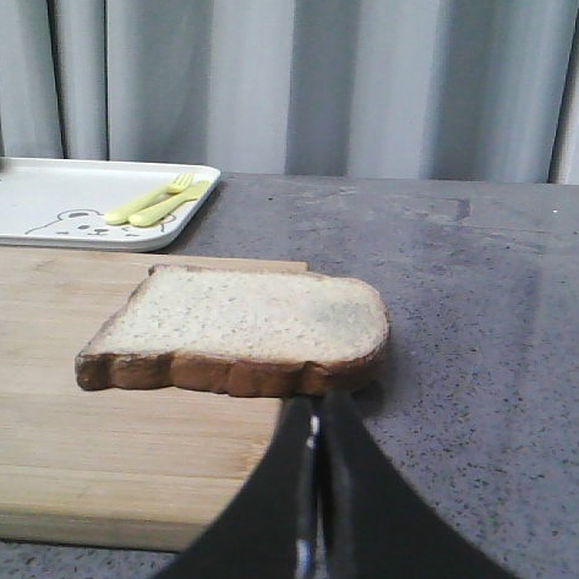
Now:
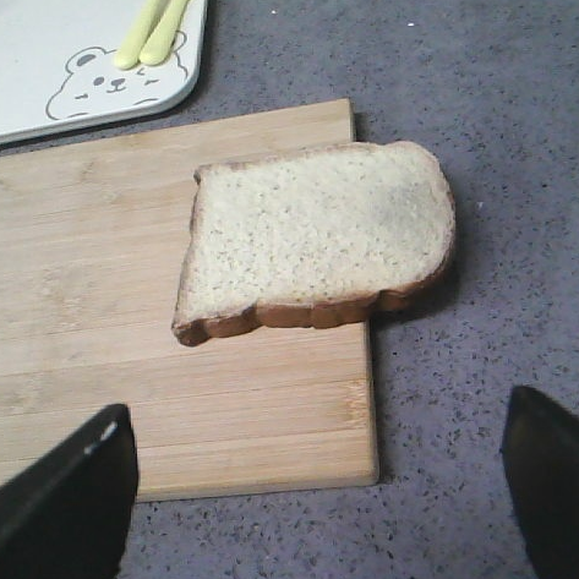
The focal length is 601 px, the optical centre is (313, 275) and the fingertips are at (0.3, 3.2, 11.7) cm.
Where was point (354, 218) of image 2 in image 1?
[293, 313]
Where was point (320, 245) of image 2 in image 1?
[255, 325]
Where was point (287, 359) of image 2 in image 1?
[189, 414]
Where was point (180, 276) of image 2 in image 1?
[104, 323]
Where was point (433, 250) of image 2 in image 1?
[364, 344]
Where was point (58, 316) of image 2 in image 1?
out of view
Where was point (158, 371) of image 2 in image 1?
[40, 404]
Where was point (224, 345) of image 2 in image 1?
[124, 395]
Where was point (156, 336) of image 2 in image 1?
[52, 378]
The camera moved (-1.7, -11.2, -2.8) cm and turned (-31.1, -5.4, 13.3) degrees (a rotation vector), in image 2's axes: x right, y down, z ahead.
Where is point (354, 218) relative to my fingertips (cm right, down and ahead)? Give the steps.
Match in image 1: (293, 313)
Lens distortion: small
Without the rotation = (293, 313) rotated by (31.1, 5.4, -13.3) degrees = (320, -38)
Disparity in y = -38 - 218 = -256 px
Pixels from centre = -38 - 275 = -313 px
Depth = (focal length * move down - pixels from centre * move ahead) / disparity = (601 * (-11.2) - (-313) * (-2.8)) / (-256) = (-6731.2 - 876.4) / (-256) = -7607.6 / (-256) = 29.7 cm
Right of the camera = (x - centre x) * depth / focal length = (354 - 313) * 29.7 / 601 = 2.0 cm
Down from the camera = (y - centre y) * depth / focal length = (218 - 275) * 29.7 / 601 = -2.8 cm
From the fingertips = (right, down, depth) - fingertips = (2.0, -2.8, 29.7) - (0.3, 3.2, 11.7) = (1.7, -6.0, 18.0) cm
Would closing now pinch that exact spot? no
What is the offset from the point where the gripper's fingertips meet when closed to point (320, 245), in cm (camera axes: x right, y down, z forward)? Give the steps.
Match in image 1: (255, 325)
Lens distortion: small
Without the rotation = (255, 325) rotated by (31.1, 5.4, -13.3) degrees = (283, -12)
Disparity in y = -12 - 245 = -257 px
Pixels from centre = -12 - 275 = -287 px
Depth = (focal length * move down - pixels from centre * move ahead) / disparity = (601 * (-11.2) - (-287) * (-2.8)) / (-257) = (-6731.2 - 803.6) / (-257) = -7534.8 / (-257) = 29.3 cm
Right of the camera = (x - centre x) * depth / focal length = (320 - 313) * 29.3 / 601 = 0.3 cm
Down from the camera = (y - centre y) * depth / focal length = (245 - 275) * 29.3 / 601 = -1.5 cm
From the fingertips = (right, down, depth) - fingertips = (0.3, -1.5, 29.3) - (0.3, 3.2, 11.7) = (0.0, -4.7, 17.6) cm
Would closing now pinch that exact spot? no
